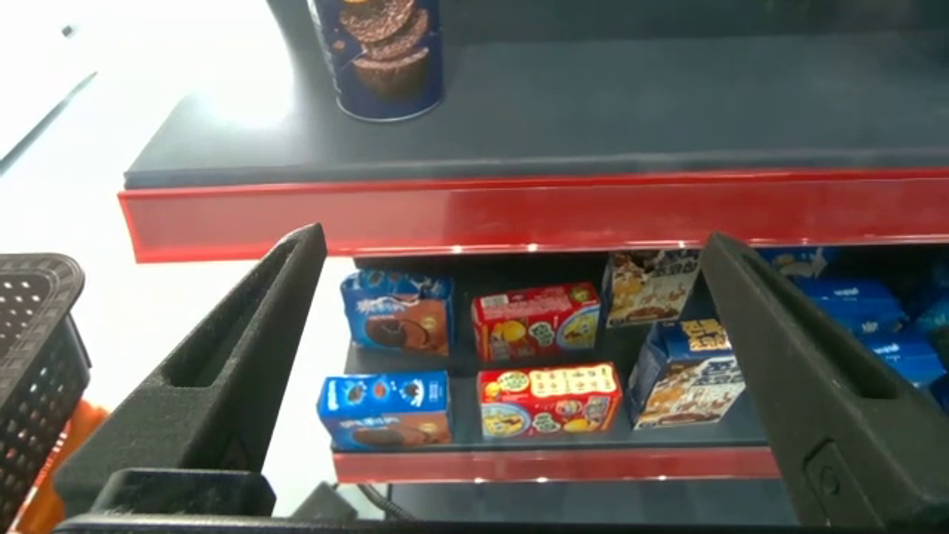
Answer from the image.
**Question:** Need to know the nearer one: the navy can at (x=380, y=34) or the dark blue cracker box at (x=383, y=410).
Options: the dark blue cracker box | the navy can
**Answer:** the navy can

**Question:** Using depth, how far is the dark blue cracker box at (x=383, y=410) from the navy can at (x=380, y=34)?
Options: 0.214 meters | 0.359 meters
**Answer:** 0.359 meters

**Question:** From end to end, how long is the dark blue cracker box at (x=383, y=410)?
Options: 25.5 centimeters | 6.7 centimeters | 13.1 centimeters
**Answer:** 13.1 centimeters

